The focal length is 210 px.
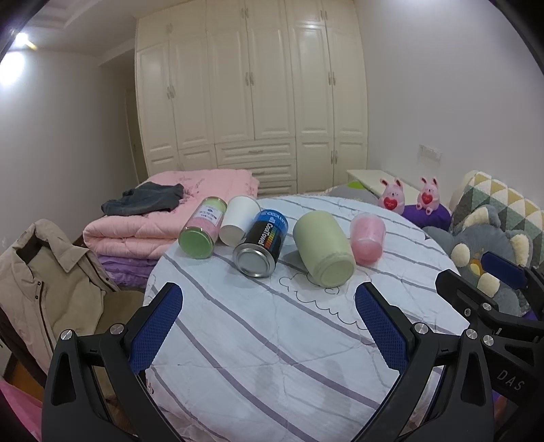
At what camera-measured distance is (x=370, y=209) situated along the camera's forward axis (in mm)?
477

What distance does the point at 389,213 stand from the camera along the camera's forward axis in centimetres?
45.3

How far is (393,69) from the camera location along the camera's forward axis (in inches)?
45.27

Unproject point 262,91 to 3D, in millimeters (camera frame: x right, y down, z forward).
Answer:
(-49, -1231, 1685)

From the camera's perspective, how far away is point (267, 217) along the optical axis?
1.124 ft

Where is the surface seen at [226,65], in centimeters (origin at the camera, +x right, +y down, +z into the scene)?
(-38.7, -148.9, 153.0)

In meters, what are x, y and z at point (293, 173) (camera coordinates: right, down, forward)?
(0.260, -0.505, 2.080)

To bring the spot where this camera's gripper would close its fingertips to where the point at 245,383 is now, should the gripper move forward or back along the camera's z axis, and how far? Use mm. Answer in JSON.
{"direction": "forward", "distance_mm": 30}

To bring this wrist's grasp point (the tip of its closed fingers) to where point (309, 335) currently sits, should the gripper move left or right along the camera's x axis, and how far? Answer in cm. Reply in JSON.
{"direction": "right", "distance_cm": 4.8}

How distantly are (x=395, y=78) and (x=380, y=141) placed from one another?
2.163ft

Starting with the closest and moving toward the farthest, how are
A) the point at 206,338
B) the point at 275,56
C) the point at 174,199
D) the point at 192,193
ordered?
1. the point at 206,338
2. the point at 174,199
3. the point at 192,193
4. the point at 275,56

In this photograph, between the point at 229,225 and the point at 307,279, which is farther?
the point at 229,225

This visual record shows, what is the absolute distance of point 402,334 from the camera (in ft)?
0.20

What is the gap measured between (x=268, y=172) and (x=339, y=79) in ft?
4.03

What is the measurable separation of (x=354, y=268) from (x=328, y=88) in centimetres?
202.6

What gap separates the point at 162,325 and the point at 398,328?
103 millimetres

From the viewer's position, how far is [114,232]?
0.85m

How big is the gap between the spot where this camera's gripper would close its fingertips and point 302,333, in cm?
12.9

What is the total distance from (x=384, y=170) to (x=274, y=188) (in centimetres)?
111.9

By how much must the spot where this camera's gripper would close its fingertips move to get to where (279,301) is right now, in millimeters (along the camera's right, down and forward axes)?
(16, 67, 131)

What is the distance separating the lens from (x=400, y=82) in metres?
1.13

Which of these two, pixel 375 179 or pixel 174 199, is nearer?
pixel 174 199

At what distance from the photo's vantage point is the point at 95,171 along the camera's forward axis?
6.684 feet

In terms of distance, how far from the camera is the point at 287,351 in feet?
0.64

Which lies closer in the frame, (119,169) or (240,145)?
(240,145)

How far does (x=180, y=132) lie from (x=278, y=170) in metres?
1.07

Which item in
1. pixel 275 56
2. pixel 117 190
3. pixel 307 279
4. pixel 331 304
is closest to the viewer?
pixel 331 304
